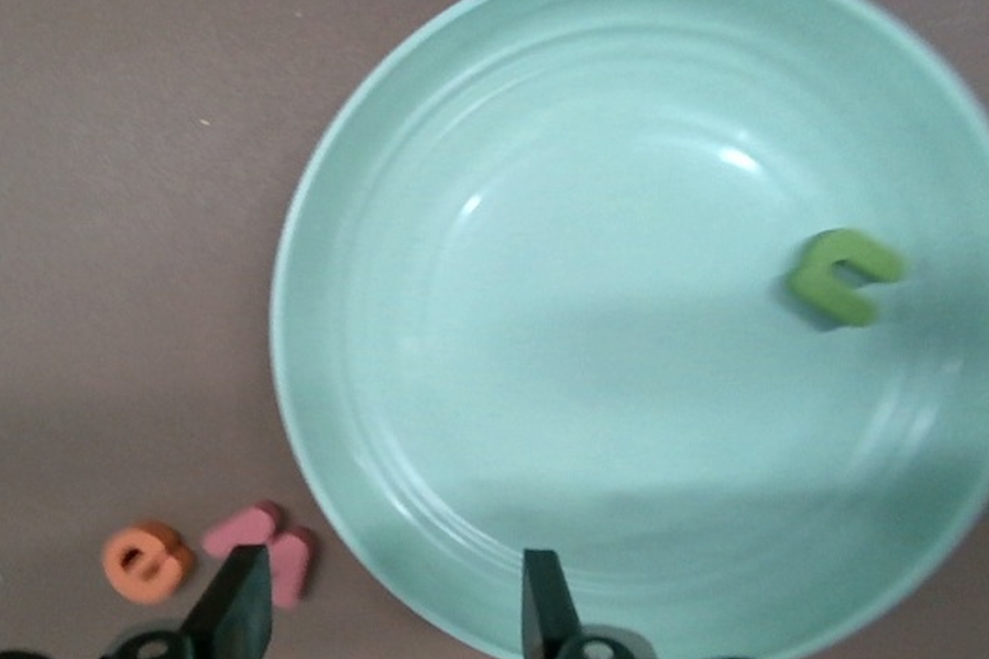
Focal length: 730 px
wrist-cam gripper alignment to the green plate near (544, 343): Right: 4.0 cm / up: 4.7 cm
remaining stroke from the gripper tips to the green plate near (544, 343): 5.6 cm
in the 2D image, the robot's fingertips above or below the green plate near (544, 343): Below
